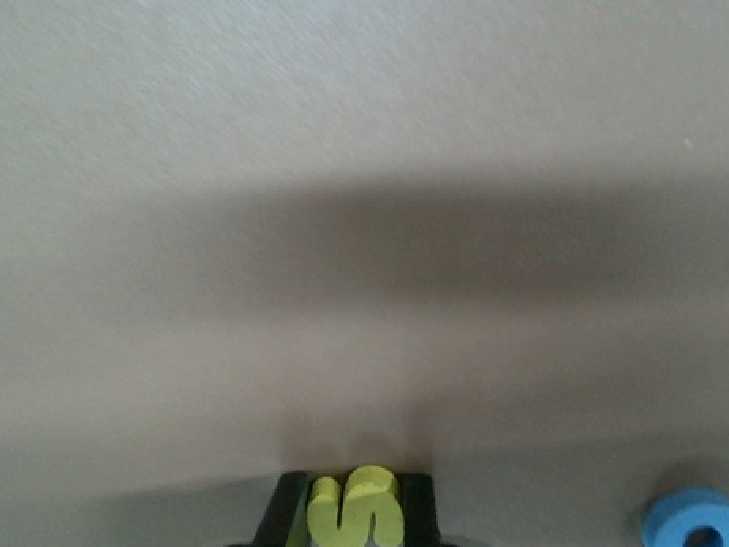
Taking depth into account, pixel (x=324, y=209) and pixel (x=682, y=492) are 11 centimeters apart.
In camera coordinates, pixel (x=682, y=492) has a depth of 15 centimeters.
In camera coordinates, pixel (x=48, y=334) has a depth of 15 centimeters.
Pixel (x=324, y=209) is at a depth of 14 centimeters.
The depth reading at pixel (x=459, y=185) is 14 centimeters.
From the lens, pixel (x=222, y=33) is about 13 centimeters away.
